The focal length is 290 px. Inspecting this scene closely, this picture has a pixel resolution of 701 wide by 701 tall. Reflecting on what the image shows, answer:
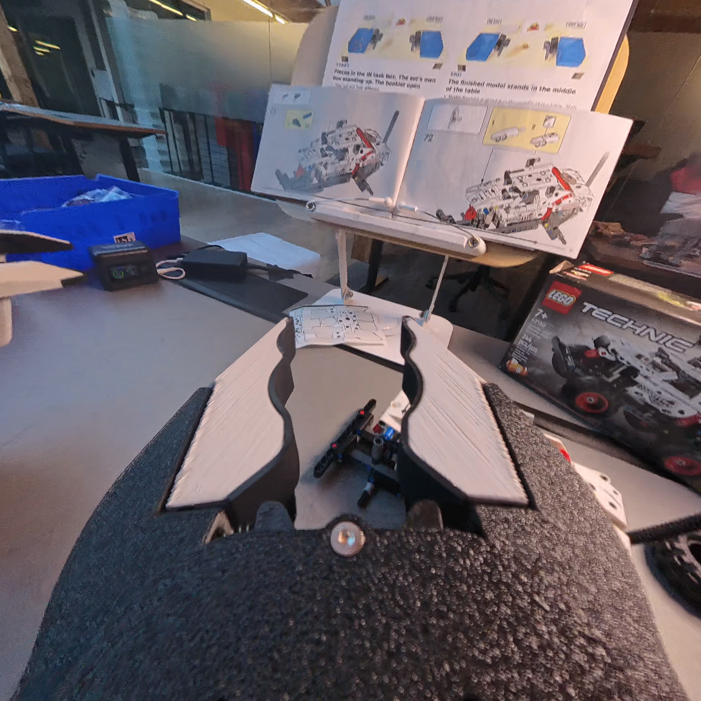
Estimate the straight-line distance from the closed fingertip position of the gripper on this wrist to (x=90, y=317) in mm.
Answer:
426

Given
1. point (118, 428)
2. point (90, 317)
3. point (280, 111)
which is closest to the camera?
point (118, 428)

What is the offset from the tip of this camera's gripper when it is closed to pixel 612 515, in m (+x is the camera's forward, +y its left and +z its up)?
(0.025, -0.158, -0.114)

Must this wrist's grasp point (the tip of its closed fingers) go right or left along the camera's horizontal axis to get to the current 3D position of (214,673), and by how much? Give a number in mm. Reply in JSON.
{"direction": "left", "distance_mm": 18}

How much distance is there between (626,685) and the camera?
38 mm

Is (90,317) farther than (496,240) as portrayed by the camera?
Yes

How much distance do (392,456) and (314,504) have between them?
0.246 ft

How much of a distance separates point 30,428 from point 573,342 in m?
0.54

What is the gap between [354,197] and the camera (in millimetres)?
344

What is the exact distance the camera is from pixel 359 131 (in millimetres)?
334

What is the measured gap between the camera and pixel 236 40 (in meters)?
3.56

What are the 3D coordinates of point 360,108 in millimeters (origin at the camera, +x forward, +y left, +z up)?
(330, -11, 271)

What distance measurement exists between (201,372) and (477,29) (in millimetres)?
458

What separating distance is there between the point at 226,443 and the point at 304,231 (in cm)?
347.5

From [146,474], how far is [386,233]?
33.2 cm

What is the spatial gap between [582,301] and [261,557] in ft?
1.25

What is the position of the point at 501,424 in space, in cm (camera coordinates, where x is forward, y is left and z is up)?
(7.9, -4.1, -2.0)

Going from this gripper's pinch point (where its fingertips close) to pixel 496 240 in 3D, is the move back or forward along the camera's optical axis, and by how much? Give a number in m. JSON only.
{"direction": "forward", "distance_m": 0.155}

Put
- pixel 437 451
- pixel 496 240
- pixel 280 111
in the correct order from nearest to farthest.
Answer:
pixel 437 451
pixel 496 240
pixel 280 111

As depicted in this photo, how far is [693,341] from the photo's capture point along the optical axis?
25.7cm

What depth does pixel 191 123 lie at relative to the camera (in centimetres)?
447.9

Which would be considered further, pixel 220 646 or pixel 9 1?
pixel 9 1

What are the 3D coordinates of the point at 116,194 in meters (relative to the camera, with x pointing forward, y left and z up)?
(0.590, 0.470, 0.313)

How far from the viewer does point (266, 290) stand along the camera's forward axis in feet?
1.72

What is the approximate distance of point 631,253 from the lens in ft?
4.27

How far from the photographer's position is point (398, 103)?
0.32 m

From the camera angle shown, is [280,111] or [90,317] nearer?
[280,111]
